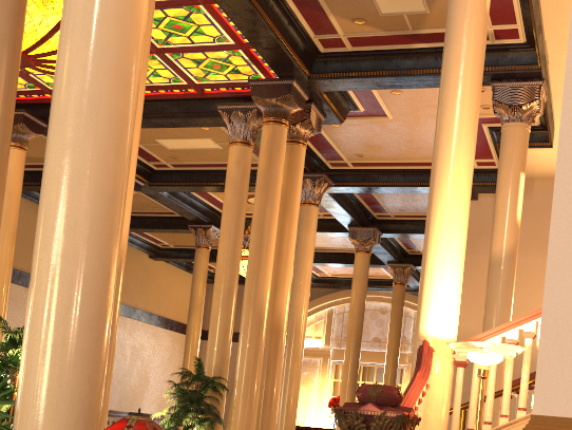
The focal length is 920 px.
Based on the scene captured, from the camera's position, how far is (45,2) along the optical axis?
36.9 feet

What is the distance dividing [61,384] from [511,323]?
4.66 metres

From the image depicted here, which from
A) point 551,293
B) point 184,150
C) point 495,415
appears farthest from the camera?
point 184,150

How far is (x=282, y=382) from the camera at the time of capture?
1632 centimetres

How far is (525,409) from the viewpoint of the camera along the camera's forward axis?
716 centimetres

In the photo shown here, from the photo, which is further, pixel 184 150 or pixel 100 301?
pixel 184 150

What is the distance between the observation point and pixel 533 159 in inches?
645

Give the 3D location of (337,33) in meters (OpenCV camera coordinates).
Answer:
(0.61, -2.20, 12.03)

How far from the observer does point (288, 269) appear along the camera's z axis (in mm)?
13203

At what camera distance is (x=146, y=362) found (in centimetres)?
2721

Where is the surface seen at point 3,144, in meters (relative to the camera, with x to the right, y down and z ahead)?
(-2.51, -0.60, 8.39)

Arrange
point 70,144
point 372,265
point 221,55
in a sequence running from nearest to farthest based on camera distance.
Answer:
point 70,144 → point 221,55 → point 372,265

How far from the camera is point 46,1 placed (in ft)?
36.9

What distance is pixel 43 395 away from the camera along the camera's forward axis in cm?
359

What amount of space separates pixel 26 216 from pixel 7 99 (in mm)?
13791

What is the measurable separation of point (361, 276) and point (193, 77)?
808 centimetres

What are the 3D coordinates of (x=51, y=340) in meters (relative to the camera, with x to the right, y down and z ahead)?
(-0.93, 0.50, 3.64)

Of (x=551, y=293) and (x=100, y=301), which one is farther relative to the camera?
(x=100, y=301)

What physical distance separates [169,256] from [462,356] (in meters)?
20.3

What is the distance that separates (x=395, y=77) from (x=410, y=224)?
8.95m

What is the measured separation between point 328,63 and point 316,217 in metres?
4.77

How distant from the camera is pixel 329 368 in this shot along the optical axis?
29244 mm
